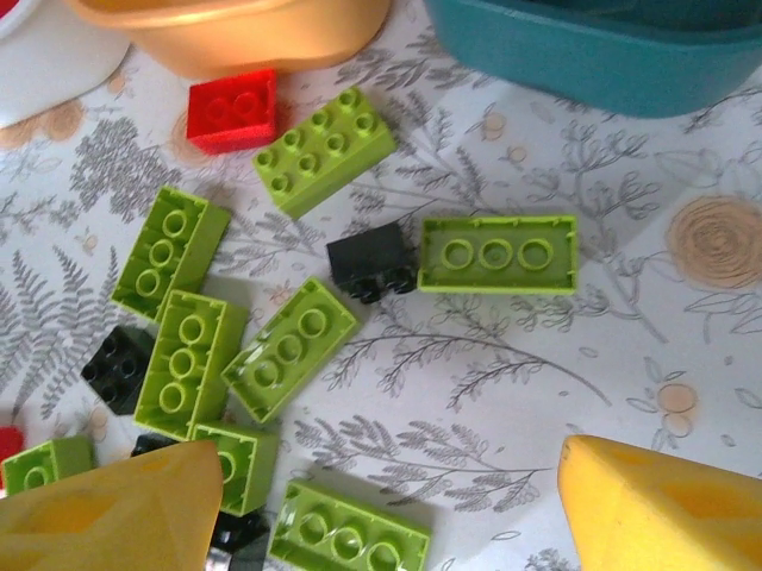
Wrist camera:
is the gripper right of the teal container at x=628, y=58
No
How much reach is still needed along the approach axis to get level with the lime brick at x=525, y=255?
11.1 cm
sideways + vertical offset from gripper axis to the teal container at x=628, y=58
Right by 8.1 cm, up by 7.5 cm
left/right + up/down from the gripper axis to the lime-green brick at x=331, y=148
Left by 2.4 cm, up by 3.8 cm
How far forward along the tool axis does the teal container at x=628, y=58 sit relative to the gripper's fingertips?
10.1 cm
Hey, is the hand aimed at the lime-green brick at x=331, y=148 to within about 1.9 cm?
No
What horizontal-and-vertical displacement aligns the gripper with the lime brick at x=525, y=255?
Right by 5.8 cm, up by 0.1 cm
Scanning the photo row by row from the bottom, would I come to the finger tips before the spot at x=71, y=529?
No
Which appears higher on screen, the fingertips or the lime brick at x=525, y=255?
The lime brick at x=525, y=255
